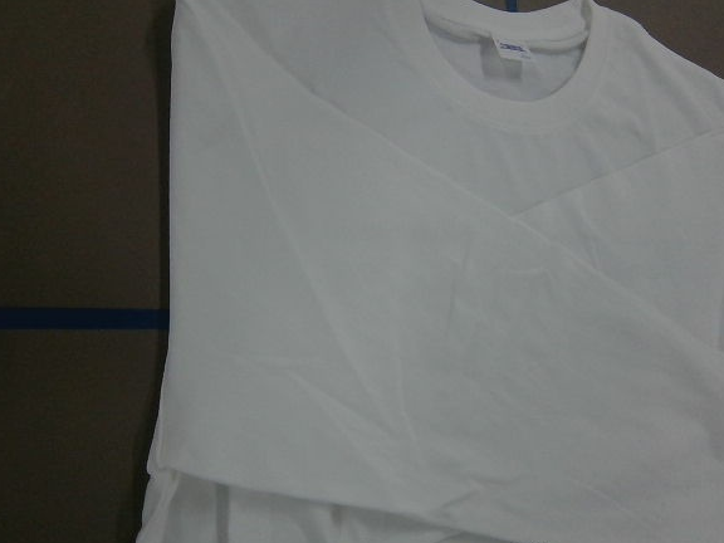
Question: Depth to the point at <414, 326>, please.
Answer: 13.3 in.

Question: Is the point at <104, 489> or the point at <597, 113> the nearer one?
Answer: The point at <104, 489>.

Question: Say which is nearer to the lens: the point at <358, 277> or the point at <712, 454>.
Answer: The point at <358, 277> sits closer.

